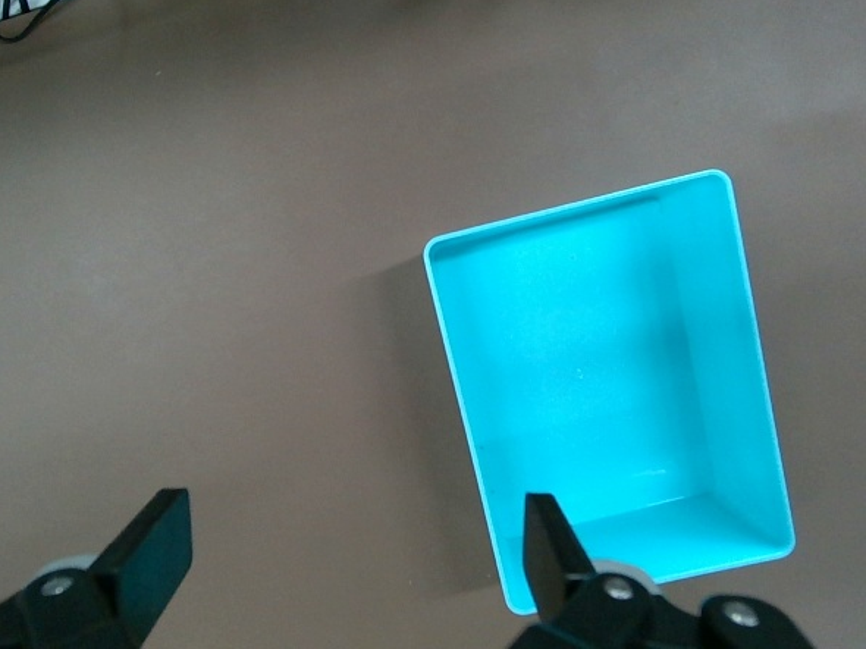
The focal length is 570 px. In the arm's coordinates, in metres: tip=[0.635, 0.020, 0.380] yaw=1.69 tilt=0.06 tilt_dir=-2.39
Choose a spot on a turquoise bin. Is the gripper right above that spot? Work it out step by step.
Turquoise bin: pixel (596, 317)
Going straight down, the gripper lands at: (398, 332)
Offset right in the image ≈ 0.189 m
Offset up in the image ≈ 0.013 m
Image right, in the arm's axes = (cos(yaw), sin(yaw)) = (cos(1.69), sin(1.69)) = (-0.119, 0.993)
Image up, in the arm's axes = (-sin(yaw), cos(yaw)) = (-0.993, -0.119)
Move = offset right * image right + offset up * image up = 0.189 * (-0.119, 0.993) + 0.013 * (-0.993, -0.119) = (-0.035, 0.186) m
Goal = tip + move = (0.635, 0.020) + (-0.035, 0.186) = (0.600, 0.206) m
Length of the move = sqrt((-0.035)^2 + 0.186^2) = 0.189 m
Lined up (within 0.02 m)? 0.189 >= 0.02, so no
